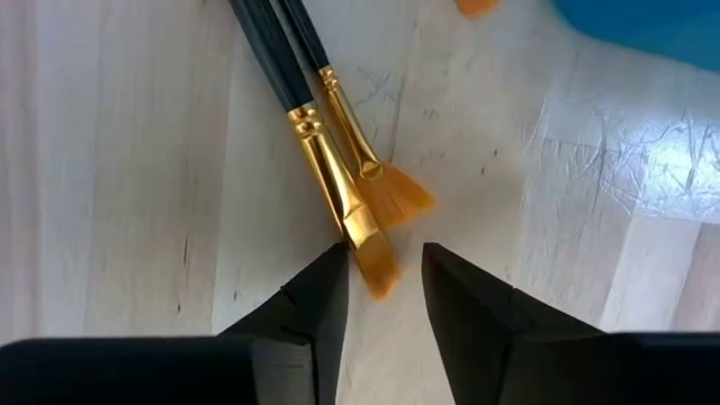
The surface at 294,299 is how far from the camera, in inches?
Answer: 2.8 in
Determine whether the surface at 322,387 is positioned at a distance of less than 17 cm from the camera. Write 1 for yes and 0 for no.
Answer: 1
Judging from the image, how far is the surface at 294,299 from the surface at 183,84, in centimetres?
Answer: 6.0 cm
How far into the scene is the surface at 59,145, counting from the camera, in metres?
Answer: 0.088 m
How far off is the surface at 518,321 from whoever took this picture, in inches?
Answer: 2.4 in
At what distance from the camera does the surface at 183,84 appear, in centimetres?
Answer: 9.0 cm
